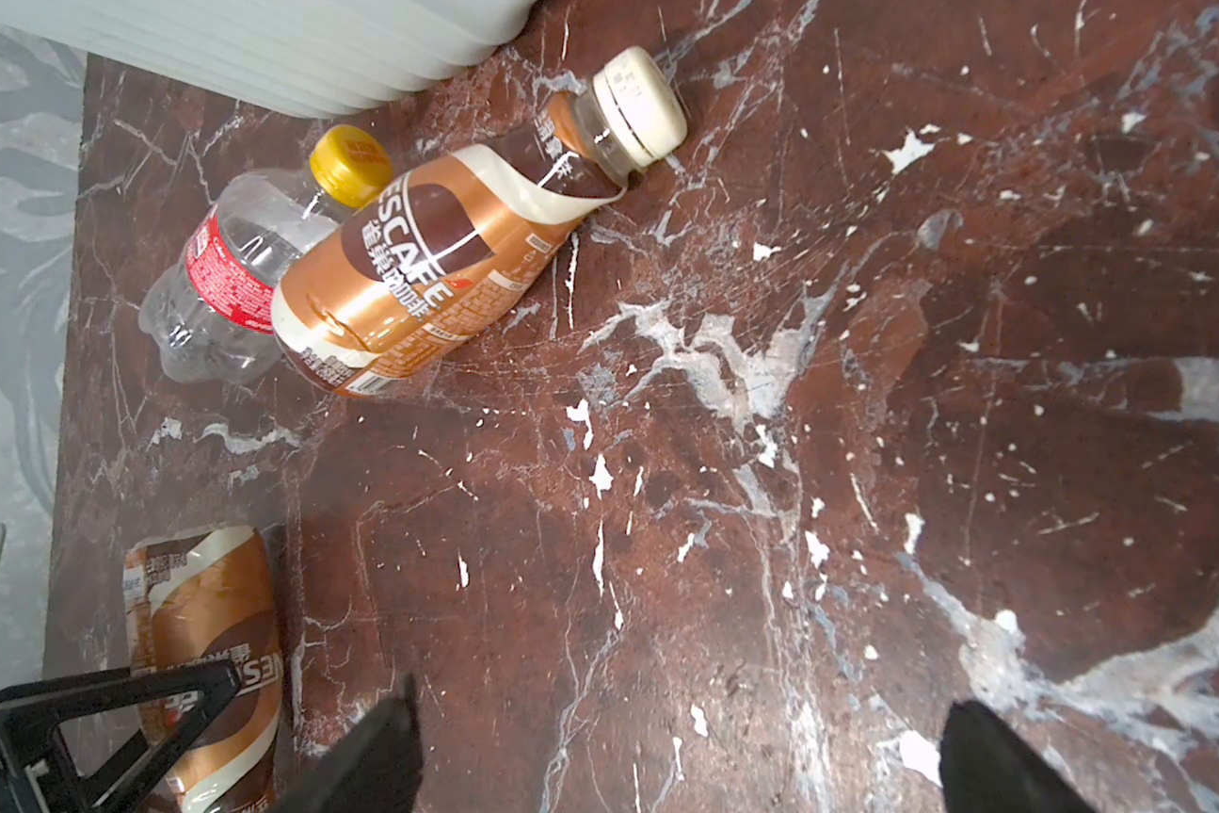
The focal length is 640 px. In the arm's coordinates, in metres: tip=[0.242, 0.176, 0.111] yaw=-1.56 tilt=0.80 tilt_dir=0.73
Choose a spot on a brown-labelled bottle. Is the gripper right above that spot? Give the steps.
Brown-labelled bottle: at (409, 280)
Spot straight below the gripper: (867, 591)
Offset right in the image ≈ -0.134 m
Offset up in the image ≈ 0.089 m
Image right, in the arm's axes = (cos(yaw), sin(yaw)) = (cos(-1.56), sin(-1.56)) = (0.011, -1.000)
Image up, in the arm's axes = (-sin(yaw), cos(yaw)) = (1.000, 0.011)
Move = offset right · image right + offset up · image up = -0.134 · (0.011, -1.000) + 0.089 · (1.000, 0.011) = (0.088, 0.135) m
Target = tip + move = (0.242, 0.176) + (0.088, 0.135) = (0.330, 0.311) m
Length of the move = √(0.088² + 0.135²) = 0.161 m
Lined up (within 0.02 m)? 0.161 ≥ 0.02, so no
